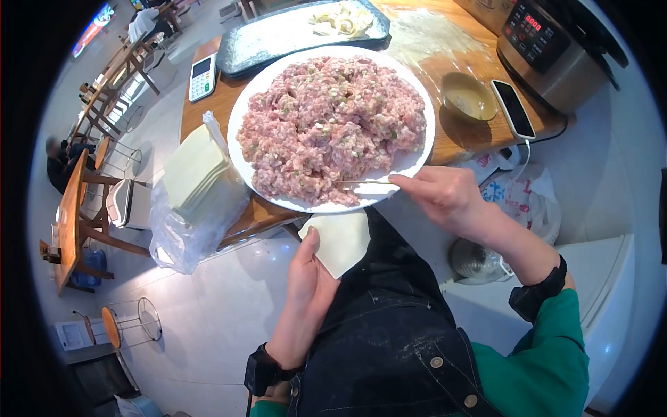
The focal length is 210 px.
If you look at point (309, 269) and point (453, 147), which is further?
point (453, 147)

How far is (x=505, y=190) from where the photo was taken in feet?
2.510

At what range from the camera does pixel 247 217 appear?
0.312m

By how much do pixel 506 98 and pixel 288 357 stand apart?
0.671 meters

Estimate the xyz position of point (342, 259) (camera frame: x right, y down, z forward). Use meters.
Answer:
(-0.012, 0.056, 0.279)

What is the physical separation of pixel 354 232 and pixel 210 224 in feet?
0.706

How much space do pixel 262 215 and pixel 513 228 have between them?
13.96 inches

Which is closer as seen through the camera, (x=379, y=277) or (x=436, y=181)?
(x=436, y=181)

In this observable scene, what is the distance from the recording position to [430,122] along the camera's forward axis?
317 millimetres

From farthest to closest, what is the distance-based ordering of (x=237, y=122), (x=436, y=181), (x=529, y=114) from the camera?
1. (x=529, y=114)
2. (x=237, y=122)
3. (x=436, y=181)

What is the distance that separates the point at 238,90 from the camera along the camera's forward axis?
364 mm

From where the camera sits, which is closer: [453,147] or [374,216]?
[453,147]

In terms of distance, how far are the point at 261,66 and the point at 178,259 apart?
1.394 feet

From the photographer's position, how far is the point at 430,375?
0.176 meters

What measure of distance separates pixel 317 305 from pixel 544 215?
1.059m

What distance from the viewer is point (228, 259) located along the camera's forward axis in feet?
3.341

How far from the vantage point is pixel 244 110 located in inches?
12.52

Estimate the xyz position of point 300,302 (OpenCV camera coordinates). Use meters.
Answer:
(-0.061, 0.103, 0.238)

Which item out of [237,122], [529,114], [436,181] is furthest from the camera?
[529,114]

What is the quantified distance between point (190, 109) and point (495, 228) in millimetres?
637

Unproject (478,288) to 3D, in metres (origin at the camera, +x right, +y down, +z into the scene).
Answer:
(0.544, 0.305, 0.765)

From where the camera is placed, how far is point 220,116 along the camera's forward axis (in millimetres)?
349

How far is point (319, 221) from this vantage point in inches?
11.27
